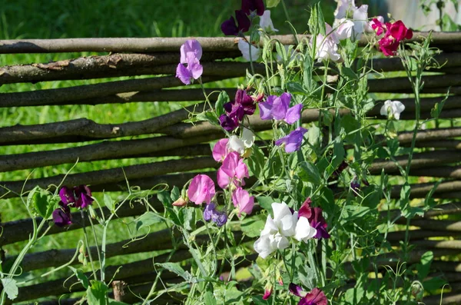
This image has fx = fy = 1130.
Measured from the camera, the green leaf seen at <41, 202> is 119.0 cm away.
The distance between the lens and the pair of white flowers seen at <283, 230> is 116.0 cm.
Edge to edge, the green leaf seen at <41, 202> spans 2.1 cm.
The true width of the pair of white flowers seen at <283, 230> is 6.1 cm.
